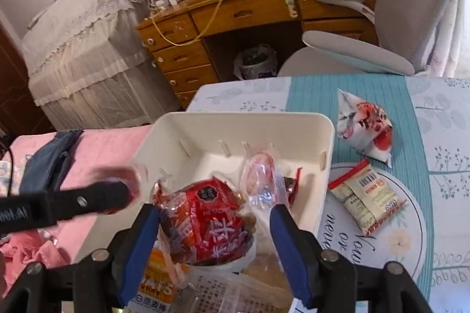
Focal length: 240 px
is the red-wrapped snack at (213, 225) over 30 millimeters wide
yes

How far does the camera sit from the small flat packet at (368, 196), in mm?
231

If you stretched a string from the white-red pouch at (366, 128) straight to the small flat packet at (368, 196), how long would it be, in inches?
3.2

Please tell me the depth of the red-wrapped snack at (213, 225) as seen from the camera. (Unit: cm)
11.2

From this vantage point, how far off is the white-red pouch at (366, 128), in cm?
24.2

